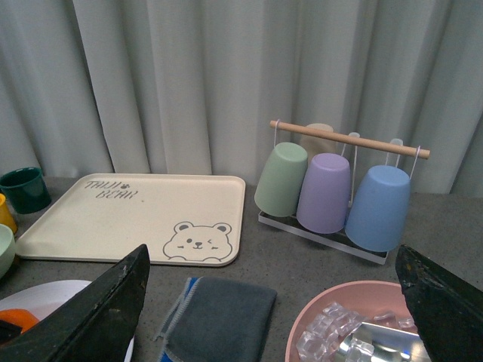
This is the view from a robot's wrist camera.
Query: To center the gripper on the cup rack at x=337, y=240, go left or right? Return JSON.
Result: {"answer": "right"}
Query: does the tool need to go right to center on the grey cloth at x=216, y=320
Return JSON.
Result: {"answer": false}
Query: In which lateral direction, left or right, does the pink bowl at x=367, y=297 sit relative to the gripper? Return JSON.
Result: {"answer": "right"}
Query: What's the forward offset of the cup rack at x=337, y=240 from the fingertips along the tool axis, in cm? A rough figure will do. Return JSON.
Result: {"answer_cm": 32}
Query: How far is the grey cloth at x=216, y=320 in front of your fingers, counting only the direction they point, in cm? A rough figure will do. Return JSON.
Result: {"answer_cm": 17}
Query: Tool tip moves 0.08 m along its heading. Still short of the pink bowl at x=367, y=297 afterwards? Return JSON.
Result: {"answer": true}
